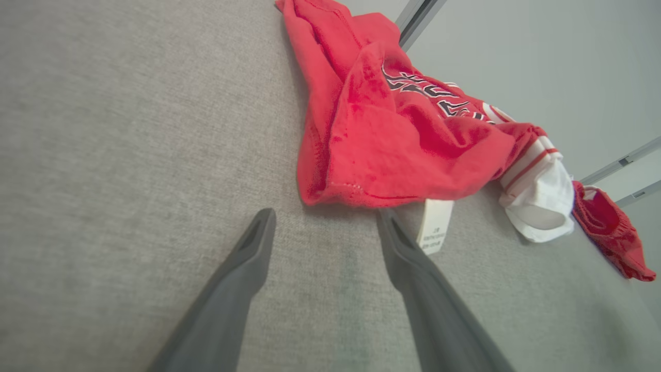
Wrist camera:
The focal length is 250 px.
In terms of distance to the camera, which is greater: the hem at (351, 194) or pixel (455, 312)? hem at (351, 194)
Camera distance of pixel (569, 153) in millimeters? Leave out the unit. 856
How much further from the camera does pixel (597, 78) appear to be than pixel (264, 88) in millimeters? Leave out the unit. 500
